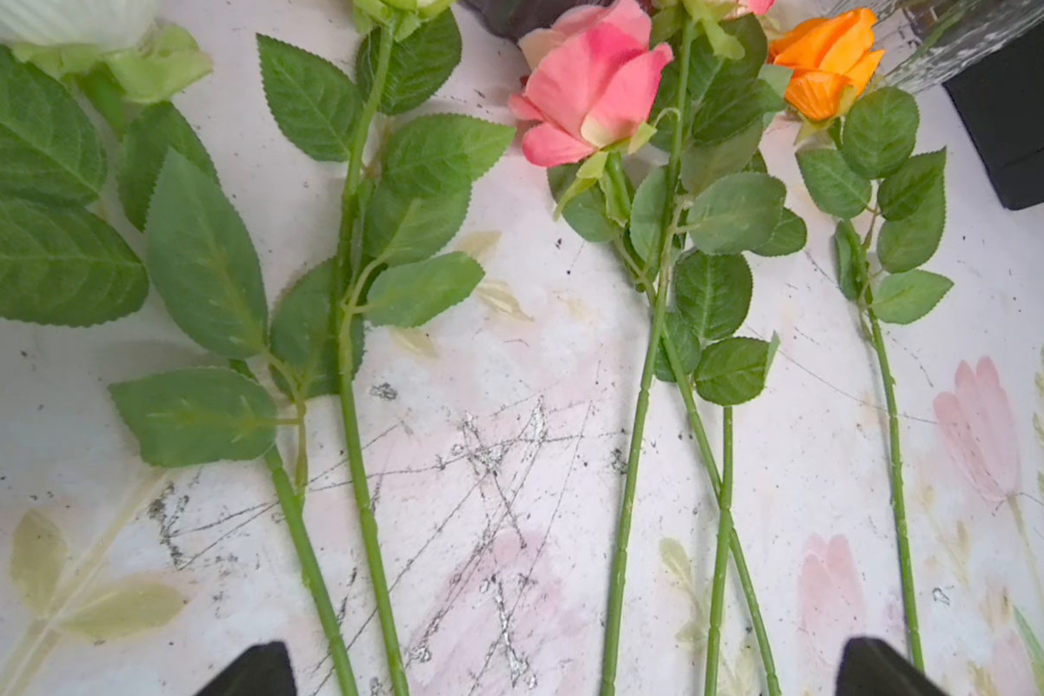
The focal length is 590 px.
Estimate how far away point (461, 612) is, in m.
0.223
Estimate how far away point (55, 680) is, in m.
0.165
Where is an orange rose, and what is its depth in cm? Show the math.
Pixel: (825, 62)
Endpoints: (813, 20), (852, 105)
Size in pixels = √((852 - 813)² + (105 - 20)²) = 94 px
Physical size ≈ 5.3 cm
Depth = focal length · physical size / size in pixels = 590 · 5.3 / 94 = 33.3 cm
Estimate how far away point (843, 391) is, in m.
0.362
